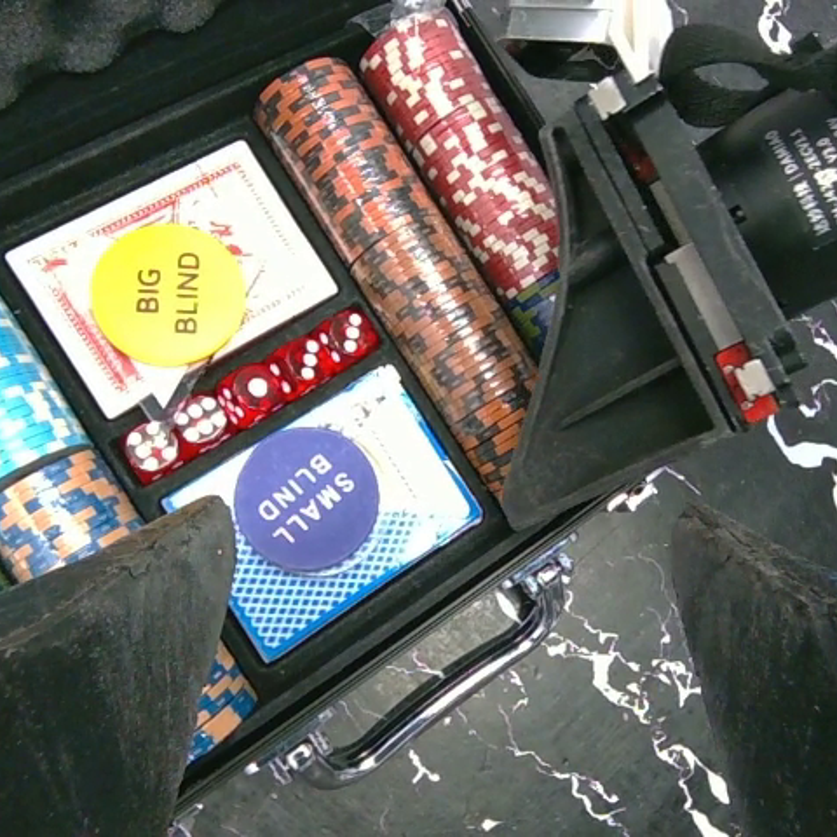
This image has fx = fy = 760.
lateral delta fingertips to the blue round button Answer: left 4.8 cm
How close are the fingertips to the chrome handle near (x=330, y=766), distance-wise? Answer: 16.1 cm
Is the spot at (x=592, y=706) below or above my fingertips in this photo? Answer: below
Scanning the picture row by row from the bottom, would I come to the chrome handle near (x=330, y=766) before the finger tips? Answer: yes
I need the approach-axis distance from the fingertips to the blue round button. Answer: 6.4 cm
